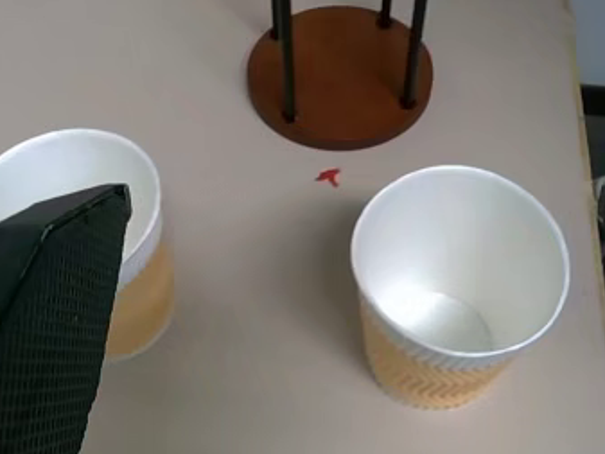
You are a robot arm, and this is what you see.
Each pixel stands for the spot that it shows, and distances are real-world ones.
Say how far the spot at (x=33, y=92) is from the spot at (x=474, y=191). A rough figure will do. -> 262 mm.
For the spot at (x=61, y=17) and the spot at (x=474, y=191), whose distance to the camera is larger? -> The spot at (x=61, y=17).
The spot at (x=322, y=352): more than 500 mm from the lens or not? (Y/N) -> N.
depth from camera for the spot at (x=33, y=92)
A rough figure will do. -> 396 mm.
If I'm looking through this camera, how far away is the spot at (x=227, y=196)? A rough figure will do. -> 356 mm.
